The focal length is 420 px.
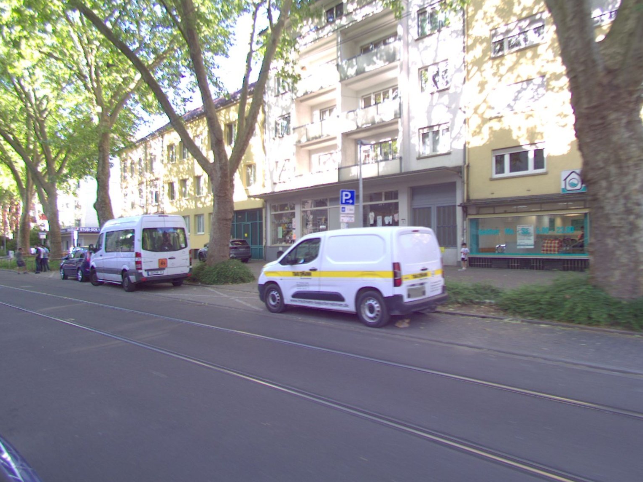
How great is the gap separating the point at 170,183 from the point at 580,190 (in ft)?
119

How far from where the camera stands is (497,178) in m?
18.9

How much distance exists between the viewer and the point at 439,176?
20508mm

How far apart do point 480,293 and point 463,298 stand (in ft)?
1.98

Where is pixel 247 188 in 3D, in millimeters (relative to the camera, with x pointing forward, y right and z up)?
(33135, -5733, 3964)

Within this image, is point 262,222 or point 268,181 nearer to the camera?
point 268,181

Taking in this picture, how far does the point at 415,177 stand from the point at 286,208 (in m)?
13.7

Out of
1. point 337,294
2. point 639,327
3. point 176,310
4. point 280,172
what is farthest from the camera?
point 280,172

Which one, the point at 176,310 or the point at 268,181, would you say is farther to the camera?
the point at 268,181

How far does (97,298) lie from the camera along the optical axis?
42.3ft

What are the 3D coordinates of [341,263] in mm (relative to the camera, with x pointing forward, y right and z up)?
(7962, 383, -410)

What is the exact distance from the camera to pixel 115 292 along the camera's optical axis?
15289mm

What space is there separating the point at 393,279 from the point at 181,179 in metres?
36.8

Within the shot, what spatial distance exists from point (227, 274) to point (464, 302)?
9190mm

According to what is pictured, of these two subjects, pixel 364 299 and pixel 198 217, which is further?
pixel 198 217

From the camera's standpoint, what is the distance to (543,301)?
24.9 ft

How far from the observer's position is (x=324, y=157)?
28.3 meters

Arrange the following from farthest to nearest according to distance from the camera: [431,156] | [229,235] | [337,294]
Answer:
[431,156] > [229,235] > [337,294]

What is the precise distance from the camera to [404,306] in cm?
715

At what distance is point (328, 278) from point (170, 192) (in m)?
38.2

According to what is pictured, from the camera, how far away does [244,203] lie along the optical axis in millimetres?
32885

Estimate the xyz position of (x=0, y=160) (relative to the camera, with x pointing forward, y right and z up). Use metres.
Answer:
(39.39, -29.17, 7.11)

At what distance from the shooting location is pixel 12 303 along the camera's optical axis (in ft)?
39.4
